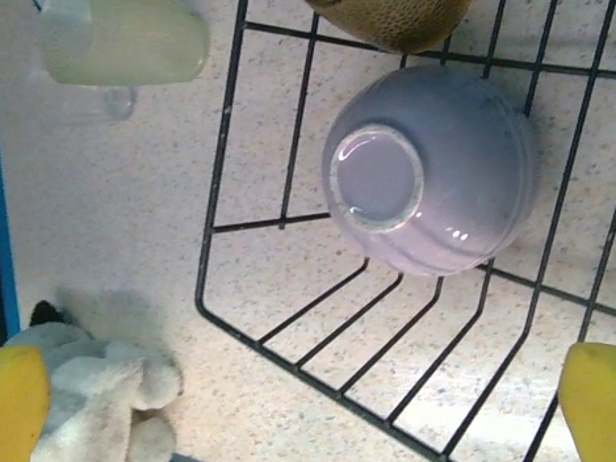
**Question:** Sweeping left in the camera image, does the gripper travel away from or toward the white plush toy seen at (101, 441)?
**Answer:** Toward.

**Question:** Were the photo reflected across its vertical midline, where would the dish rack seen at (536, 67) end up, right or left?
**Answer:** Left.

